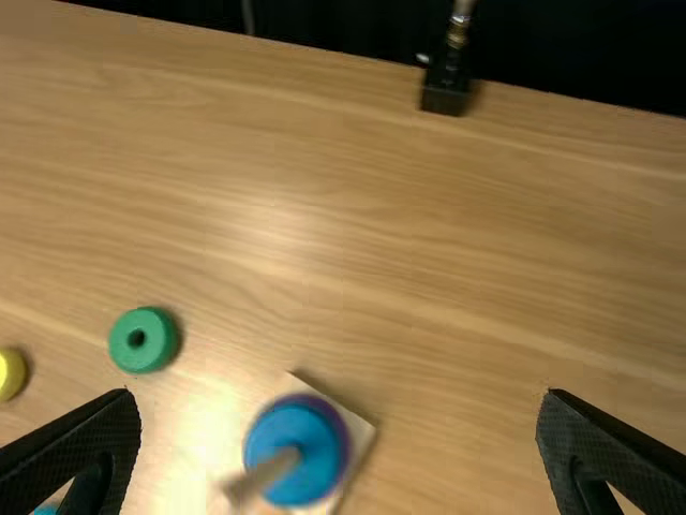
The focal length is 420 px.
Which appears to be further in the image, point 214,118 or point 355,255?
point 214,118

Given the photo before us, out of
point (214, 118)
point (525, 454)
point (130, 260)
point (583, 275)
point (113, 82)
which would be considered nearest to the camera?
point (525, 454)

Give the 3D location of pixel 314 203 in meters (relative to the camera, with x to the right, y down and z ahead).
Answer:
(-0.020, -0.052, 0.389)

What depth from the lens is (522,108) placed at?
1.276ft

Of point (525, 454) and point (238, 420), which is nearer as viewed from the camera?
point (525, 454)

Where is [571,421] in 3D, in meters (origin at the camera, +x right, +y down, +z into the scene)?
(0.046, 0.031, 0.080)

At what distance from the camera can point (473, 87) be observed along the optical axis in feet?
1.315

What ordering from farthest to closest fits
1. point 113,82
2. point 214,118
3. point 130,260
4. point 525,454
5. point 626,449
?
point 113,82, point 214,118, point 130,260, point 525,454, point 626,449

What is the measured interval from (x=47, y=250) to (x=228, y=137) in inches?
8.37

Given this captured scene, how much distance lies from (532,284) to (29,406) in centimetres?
45.3

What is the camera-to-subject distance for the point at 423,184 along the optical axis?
380 millimetres

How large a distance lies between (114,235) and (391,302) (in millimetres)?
276

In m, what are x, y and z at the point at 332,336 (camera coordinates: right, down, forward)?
(-0.003, 0.065, 0.354)

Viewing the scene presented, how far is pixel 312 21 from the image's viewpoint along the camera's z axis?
1.472 ft

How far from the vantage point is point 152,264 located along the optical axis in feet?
1.287

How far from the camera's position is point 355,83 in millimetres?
418

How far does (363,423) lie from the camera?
314 millimetres

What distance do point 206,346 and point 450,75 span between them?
32.3 cm

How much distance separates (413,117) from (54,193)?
37.4 centimetres

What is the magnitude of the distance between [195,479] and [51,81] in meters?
0.455

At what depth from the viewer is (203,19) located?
48.5 cm

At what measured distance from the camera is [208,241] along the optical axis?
1.284 ft

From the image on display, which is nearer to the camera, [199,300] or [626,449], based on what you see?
[626,449]
